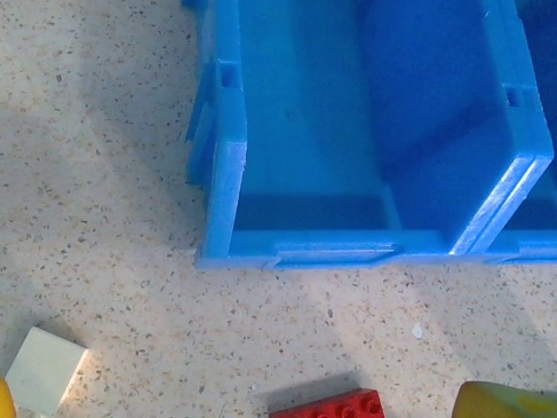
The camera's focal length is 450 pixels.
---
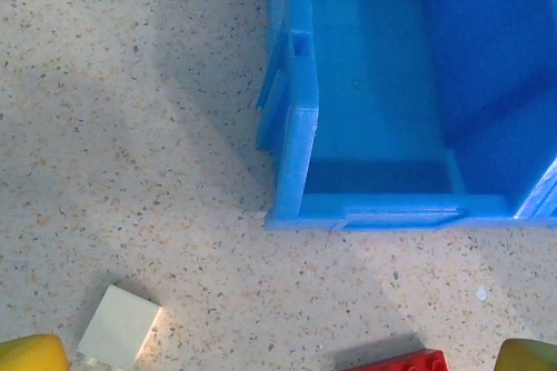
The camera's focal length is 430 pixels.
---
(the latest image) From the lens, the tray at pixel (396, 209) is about 243mm away.
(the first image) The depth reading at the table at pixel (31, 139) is 275mm.
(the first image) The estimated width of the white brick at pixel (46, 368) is 32mm.
